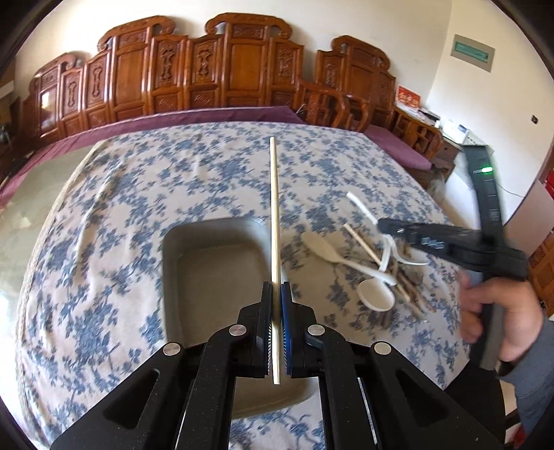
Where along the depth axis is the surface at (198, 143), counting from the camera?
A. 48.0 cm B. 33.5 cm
A
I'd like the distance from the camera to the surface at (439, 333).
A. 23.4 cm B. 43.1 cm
A
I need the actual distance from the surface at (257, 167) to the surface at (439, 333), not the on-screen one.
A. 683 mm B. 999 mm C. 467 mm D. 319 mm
C
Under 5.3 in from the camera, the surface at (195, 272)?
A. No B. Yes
A
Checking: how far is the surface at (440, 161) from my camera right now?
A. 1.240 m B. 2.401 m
A
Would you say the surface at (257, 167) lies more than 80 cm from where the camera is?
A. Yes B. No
B
